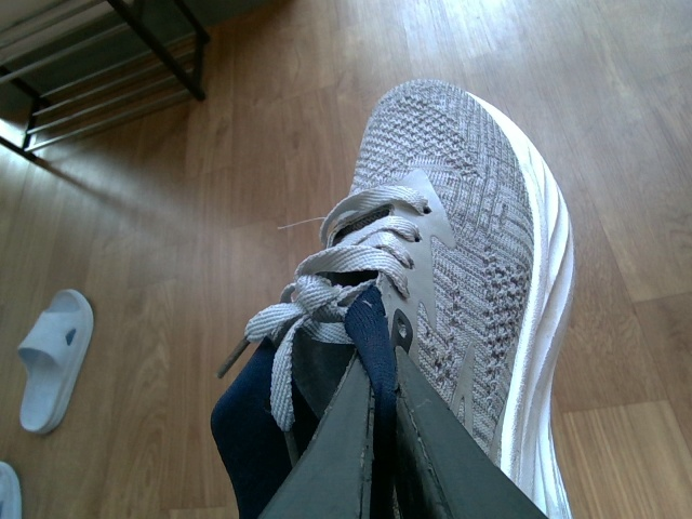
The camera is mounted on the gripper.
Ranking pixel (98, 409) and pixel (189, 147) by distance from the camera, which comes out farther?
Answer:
pixel (189, 147)
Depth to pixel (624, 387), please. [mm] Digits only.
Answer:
475
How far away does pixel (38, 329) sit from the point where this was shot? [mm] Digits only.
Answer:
786
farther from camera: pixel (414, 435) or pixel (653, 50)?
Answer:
pixel (653, 50)
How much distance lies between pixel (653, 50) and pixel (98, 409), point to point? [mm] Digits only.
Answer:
1009
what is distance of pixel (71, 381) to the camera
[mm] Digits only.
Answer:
748
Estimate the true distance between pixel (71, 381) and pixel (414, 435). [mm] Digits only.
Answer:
857
